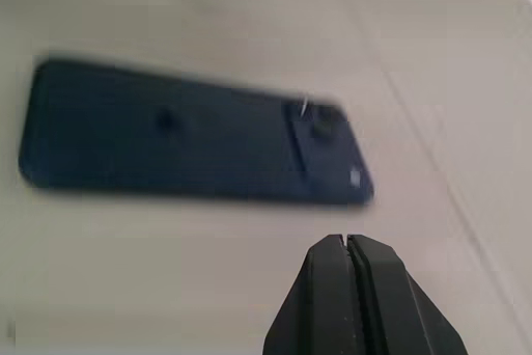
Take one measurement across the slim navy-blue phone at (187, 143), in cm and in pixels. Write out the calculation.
True span ≈ 17.2 cm
Edge pixels: (26, 118), (367, 172)
Span in pixels = √((367 - 26)² + (172 - 118)²) = 345 px
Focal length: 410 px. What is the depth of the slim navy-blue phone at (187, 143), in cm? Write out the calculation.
Distance = focal length · true span / span in pixels = 410 · 17.2 / 345 = 20.4 cm
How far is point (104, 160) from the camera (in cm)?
17.7
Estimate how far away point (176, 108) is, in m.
0.213
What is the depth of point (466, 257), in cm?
24.3
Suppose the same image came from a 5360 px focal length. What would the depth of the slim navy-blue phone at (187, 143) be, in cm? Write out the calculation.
Distance = focal length · true span / span in pixels = 5360 · 17.2 / 345 = 267.2 cm
